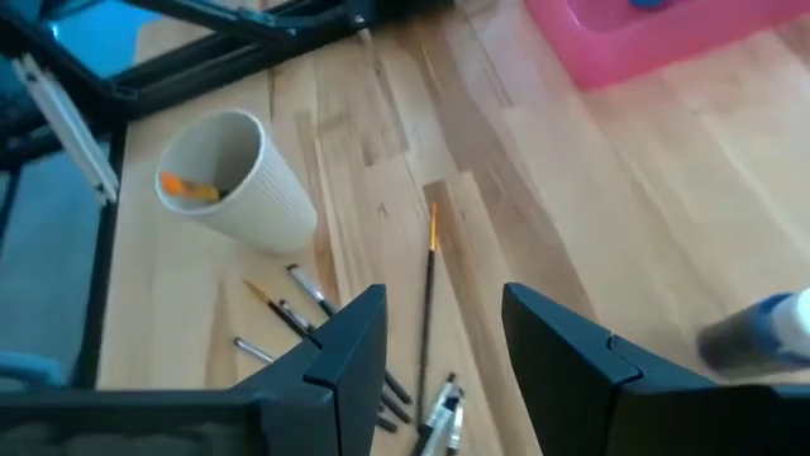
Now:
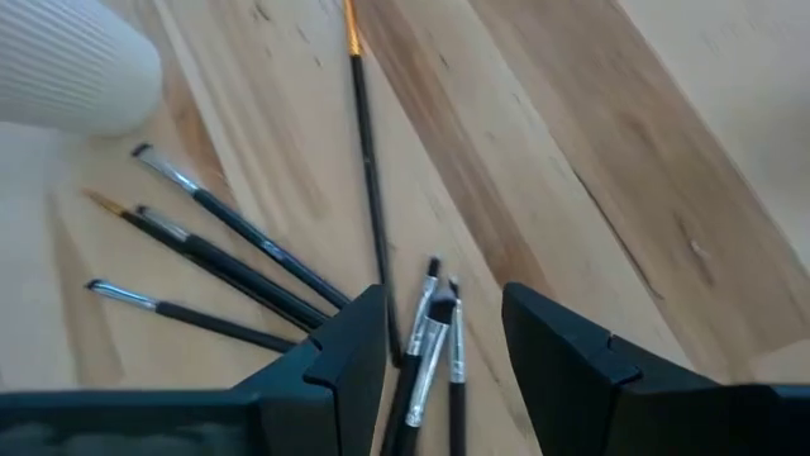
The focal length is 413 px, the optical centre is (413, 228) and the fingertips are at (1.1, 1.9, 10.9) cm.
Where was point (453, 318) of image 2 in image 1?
[456, 409]
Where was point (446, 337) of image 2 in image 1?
[450, 419]
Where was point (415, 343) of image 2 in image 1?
[431, 420]
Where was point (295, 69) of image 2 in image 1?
[395, 246]
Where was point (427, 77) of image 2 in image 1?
[467, 271]
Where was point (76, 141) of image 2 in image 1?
[248, 250]
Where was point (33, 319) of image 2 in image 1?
[183, 354]
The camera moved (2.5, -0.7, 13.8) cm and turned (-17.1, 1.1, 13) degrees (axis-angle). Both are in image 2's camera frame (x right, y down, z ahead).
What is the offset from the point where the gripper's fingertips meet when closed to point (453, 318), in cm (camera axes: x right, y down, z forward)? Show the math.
In image 1: (456, 409)
Lens distortion: small
Corrected for the turn = (456, 409) rotated by (17.1, -1.1, -13) degrees = (468, 264)
Parallax in y = 264 - 318 = -54 px
Pixels from centre = 264 - 228 = 36 px
Depth = (focal length * move down - pixels from centre * move ahead) / parallax = (413 * (-0.7) - 36 * 13.8) / (-54) = (-289.1 - 496.8) / (-54) = -785.9 / (-54) = 14.6 cm
Right of the camera = (x - centre x) * depth / focal length = (453 - 413) * 14.6 / 413 = 1.4 cm
Down from the camera = (y - centre y) * depth / focal length = (318 - 228) * 14.6 / 413 = 3.2 cm
From the fingertips = (right, down, depth) - fingertips = (1.4, 3.2, 14.6) - (1.1, 1.9, 10.9) = (0.3, 1.3, 3.7) cm
If I closed now, would that point be between the fingertips? no
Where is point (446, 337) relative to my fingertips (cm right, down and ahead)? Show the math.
In image 1: (450, 419)
Lens distortion: small
Corrected for the turn = (450, 419) rotated by (17.1, -1.1, -13) degrees = (465, 274)
Parallax in y = 274 - 337 = -63 px
Pixels from centre = 274 - 228 = 46 px
Depth = (focal length * move down - pixels from centre * move ahead) / parallax = (413 * (-0.7) - 46 * 13.8) / (-63) = (-289.1 - 634.8) / (-63) = -923.9 / (-63) = 14.7 cm
Right of the camera = (x - centre x) * depth / focal length = (446 - 413) * 14.7 / 413 = 1.2 cm
Down from the camera = (y - centre y) * depth / focal length = (337 - 228) * 14.7 / 413 = 3.9 cm
From the fingertips = (right, down, depth) - fingertips = (1.2, 3.9, 14.7) - (1.1, 1.9, 10.9) = (0.1, 2.0, 3.8) cm
If I closed now, would that point be between the fingertips? no
